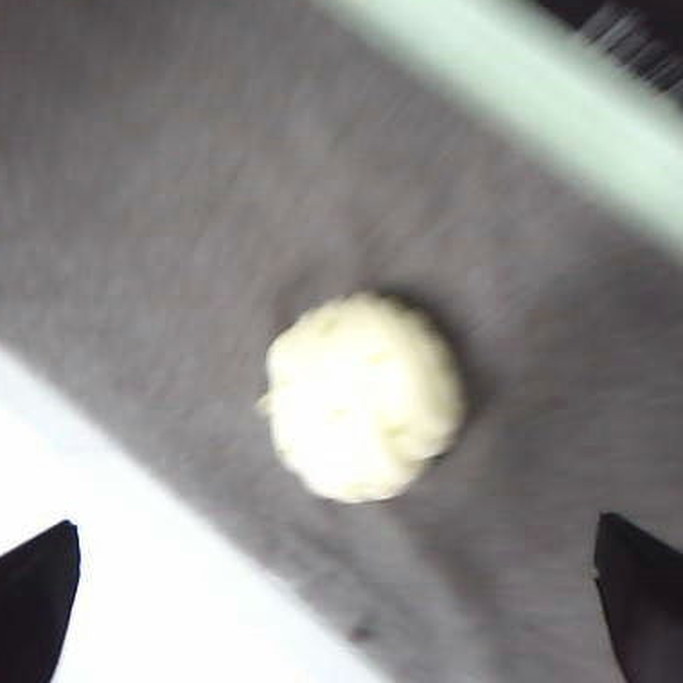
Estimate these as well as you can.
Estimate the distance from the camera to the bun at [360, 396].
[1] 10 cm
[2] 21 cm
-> 2
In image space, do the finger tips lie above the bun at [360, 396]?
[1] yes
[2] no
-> 2
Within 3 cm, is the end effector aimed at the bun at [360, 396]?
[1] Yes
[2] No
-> 1
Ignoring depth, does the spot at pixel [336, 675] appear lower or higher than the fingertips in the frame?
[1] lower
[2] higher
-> 1
